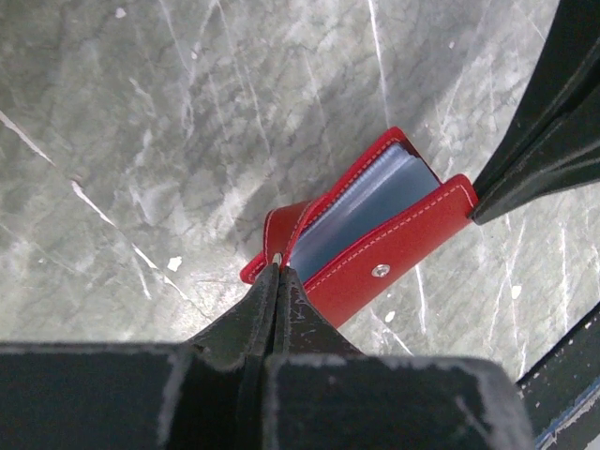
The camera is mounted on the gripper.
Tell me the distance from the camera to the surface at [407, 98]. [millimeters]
237 mm.
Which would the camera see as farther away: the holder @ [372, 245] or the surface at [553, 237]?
The surface at [553, 237].
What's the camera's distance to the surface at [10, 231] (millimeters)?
187 mm.
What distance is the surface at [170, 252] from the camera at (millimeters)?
213 mm.
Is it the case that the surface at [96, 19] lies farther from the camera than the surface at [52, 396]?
Yes.
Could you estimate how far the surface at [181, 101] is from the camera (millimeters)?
199 mm.
